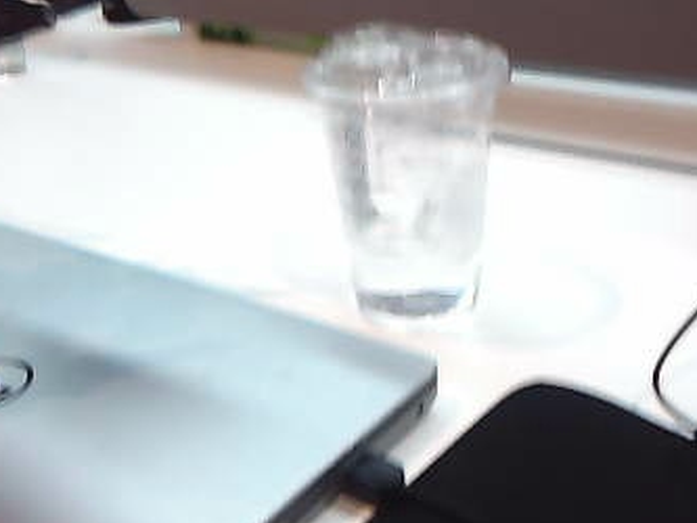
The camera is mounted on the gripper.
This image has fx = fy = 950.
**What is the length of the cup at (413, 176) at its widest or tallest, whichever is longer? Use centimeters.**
13.7

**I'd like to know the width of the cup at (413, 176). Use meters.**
0.073

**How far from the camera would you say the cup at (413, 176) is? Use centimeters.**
42.1

